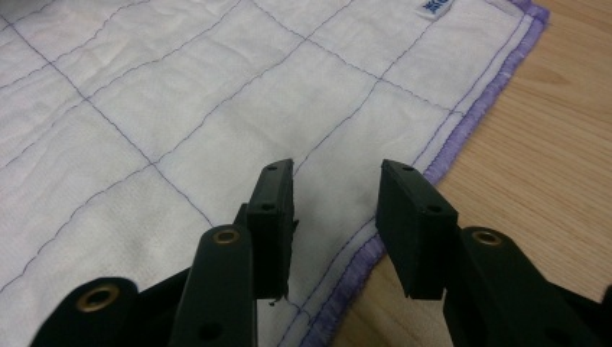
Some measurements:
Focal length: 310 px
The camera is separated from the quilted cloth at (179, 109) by 0.139 metres.
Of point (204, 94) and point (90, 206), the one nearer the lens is point (90, 206).
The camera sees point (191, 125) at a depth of 0.134 metres.
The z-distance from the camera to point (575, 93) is 0.143 metres.
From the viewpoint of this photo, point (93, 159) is 0.126 metres away.
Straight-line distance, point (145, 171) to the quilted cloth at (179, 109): 0.033 metres.
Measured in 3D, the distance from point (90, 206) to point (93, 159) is 0.021 metres.
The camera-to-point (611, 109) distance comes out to 0.137 metres.
